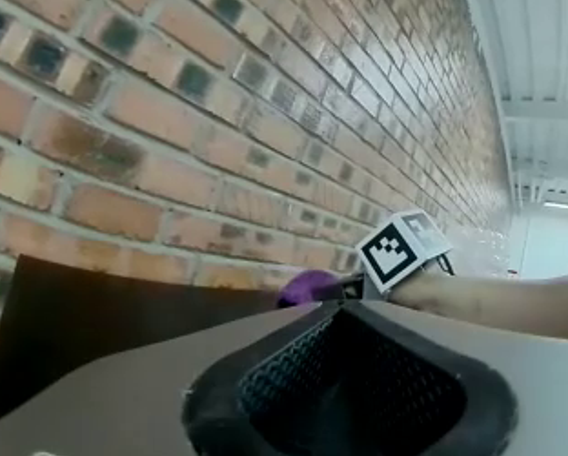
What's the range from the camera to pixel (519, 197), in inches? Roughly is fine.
145 in
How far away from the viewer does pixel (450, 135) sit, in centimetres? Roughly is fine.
97 cm
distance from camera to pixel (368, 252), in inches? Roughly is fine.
12 in
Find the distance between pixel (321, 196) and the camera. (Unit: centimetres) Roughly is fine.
54 cm
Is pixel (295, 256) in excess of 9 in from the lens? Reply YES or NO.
YES
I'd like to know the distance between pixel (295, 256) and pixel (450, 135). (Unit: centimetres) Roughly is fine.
91 cm
